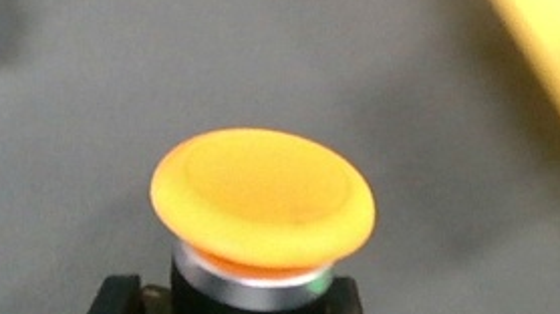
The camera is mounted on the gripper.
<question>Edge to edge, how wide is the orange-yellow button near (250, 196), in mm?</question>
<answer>40 millimeters</answer>
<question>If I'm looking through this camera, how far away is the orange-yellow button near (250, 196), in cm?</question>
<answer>14.1 centimeters</answer>
